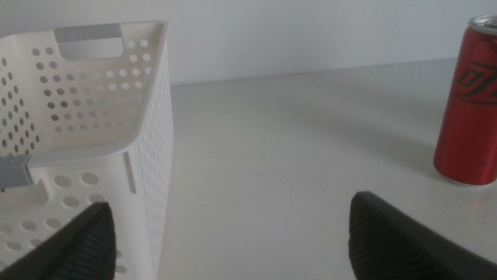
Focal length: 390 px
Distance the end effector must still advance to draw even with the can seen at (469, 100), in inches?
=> roughly 8.6 inches
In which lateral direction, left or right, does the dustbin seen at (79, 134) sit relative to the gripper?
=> left
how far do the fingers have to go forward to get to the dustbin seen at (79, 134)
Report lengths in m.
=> roughly 0.352 metres
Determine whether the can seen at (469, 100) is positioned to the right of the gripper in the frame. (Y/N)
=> Y
